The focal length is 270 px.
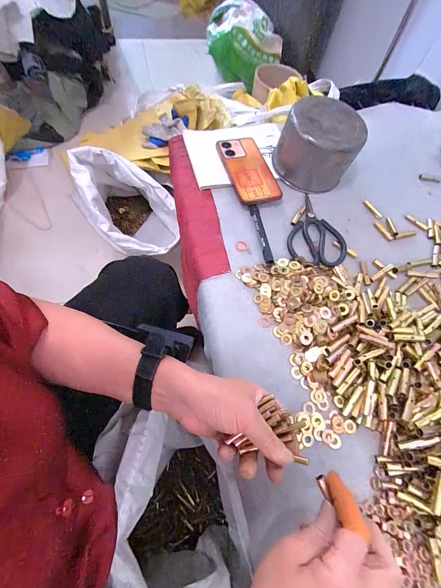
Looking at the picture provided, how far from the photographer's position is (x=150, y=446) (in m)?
0.36

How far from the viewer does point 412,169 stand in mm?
522

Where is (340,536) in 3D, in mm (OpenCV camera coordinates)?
(96, 194, 216)

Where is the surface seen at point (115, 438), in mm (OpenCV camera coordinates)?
(-152, 208, 390)

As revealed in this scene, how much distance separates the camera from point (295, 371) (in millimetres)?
367

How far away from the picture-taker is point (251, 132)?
1.782 feet

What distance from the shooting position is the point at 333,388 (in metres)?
0.36

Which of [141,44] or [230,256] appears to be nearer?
[230,256]

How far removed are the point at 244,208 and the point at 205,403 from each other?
32.1 cm

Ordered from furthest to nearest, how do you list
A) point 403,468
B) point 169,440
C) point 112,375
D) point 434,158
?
1. point 434,158
2. point 169,440
3. point 403,468
4. point 112,375

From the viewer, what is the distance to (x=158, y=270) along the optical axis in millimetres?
388

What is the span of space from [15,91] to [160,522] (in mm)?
1285

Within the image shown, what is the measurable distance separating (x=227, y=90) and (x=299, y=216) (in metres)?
0.87

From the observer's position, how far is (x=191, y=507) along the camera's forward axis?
51.5 cm

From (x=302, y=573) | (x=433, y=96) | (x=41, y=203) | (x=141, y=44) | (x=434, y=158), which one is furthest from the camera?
(x=141, y=44)

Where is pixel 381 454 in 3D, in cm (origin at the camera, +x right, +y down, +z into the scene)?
(20.0, 20.0, 33.7)

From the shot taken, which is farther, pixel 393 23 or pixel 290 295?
pixel 393 23

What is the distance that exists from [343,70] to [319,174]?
88.7 centimetres

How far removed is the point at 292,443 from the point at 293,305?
175 millimetres

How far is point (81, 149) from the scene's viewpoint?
63.2 centimetres

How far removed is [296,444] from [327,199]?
15.62 inches

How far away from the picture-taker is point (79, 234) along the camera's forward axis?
86.9 centimetres

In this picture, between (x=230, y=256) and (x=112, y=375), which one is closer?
(x=112, y=375)
